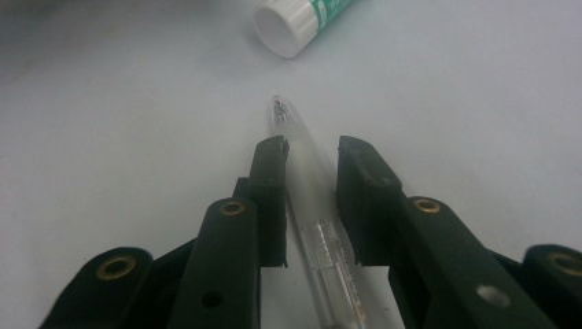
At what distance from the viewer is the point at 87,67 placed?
0.438 ft

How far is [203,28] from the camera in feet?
0.471

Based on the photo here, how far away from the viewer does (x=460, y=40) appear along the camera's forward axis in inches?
5.48

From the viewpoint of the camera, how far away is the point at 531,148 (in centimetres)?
11.5

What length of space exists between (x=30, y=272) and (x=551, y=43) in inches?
9.04

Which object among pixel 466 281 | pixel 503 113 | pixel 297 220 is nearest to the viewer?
pixel 466 281

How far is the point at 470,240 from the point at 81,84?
6.07 inches

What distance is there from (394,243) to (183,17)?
0.466 feet

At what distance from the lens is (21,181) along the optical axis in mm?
110

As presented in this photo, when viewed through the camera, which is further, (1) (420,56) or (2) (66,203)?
(1) (420,56)

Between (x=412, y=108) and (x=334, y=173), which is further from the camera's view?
(x=412, y=108)

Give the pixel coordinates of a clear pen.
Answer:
[312, 199]

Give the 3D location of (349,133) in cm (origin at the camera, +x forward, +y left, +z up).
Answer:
(11.8, -2.3, 1.2)

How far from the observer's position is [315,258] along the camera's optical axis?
8.5 centimetres

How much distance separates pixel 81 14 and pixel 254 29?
3.47 inches

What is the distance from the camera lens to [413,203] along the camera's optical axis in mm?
72

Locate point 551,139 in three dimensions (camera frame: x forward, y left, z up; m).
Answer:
(0.117, -0.103, 0.010)

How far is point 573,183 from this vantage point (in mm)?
109
